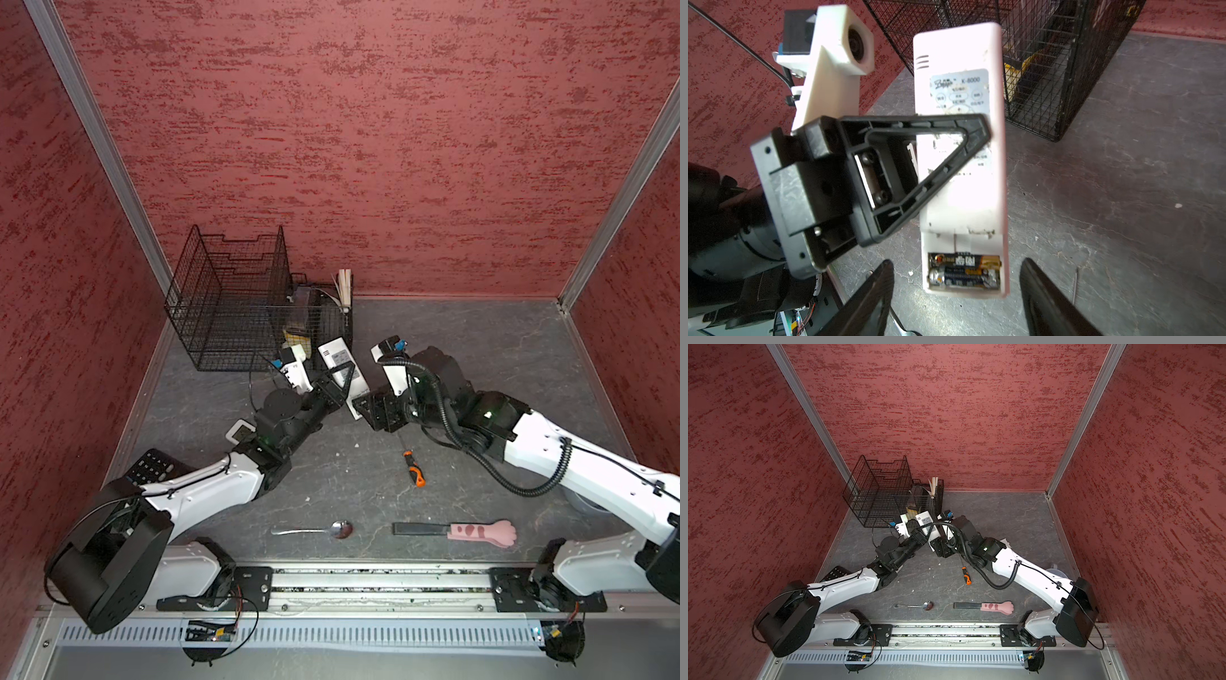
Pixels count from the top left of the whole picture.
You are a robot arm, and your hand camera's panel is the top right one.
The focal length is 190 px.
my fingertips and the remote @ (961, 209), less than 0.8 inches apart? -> Nope.
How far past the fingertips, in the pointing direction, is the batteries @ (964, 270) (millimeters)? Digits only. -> 13
